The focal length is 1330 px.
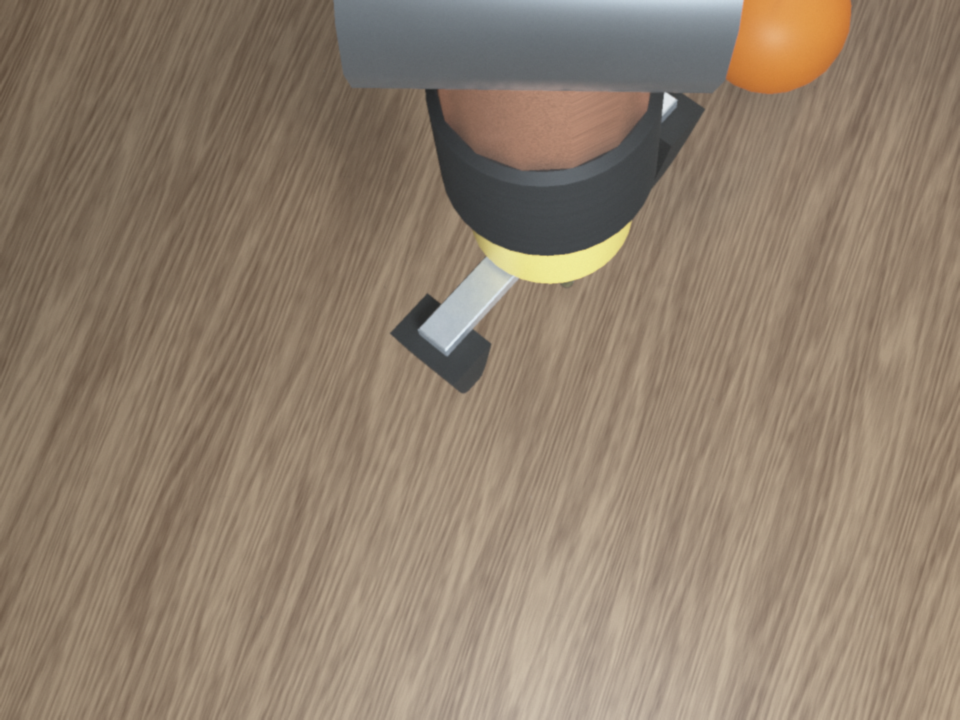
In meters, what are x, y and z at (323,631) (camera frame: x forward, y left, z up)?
(0.650, 0.076, -0.132)

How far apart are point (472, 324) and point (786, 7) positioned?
0.906 ft

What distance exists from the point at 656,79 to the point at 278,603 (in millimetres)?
410

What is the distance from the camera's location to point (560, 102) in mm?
344

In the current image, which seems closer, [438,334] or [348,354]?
[438,334]

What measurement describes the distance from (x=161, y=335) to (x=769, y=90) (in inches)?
12.98

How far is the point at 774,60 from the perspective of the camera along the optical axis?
0.643 m

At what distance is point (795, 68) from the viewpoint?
0.647 metres

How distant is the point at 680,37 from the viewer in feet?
0.984

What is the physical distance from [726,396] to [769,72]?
16.0 centimetres

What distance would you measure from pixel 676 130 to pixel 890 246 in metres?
0.243

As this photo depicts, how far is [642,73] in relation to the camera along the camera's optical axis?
313mm

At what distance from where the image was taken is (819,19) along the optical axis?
0.636 m

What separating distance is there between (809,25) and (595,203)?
29.2 cm

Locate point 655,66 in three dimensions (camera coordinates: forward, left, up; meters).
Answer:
(0.310, -0.041, 0.068)

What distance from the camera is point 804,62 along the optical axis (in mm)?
645

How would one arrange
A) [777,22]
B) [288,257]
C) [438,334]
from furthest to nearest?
1. [288,257]
2. [777,22]
3. [438,334]

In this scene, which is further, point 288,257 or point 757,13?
point 288,257

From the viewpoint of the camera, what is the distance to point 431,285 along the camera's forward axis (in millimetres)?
680

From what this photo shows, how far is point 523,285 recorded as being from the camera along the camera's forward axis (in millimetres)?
680

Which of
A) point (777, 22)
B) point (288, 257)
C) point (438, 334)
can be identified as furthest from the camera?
point (288, 257)

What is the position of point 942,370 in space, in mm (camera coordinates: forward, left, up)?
(671, -233, -5)
